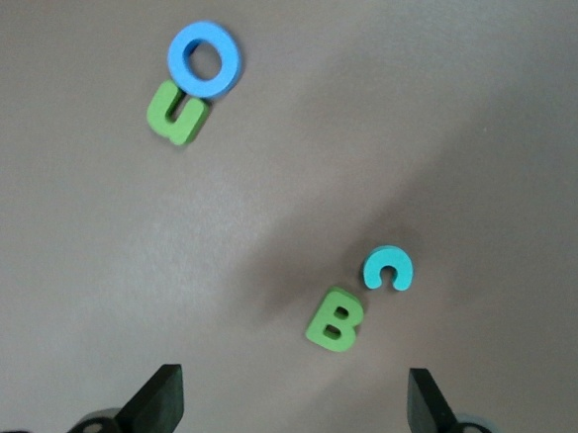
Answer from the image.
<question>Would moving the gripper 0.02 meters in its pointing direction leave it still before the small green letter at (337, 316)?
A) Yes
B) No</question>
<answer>A</answer>
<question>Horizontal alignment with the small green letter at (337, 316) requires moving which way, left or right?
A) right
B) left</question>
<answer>A</answer>
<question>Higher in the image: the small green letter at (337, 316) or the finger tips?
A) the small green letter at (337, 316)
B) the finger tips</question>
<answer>A</answer>
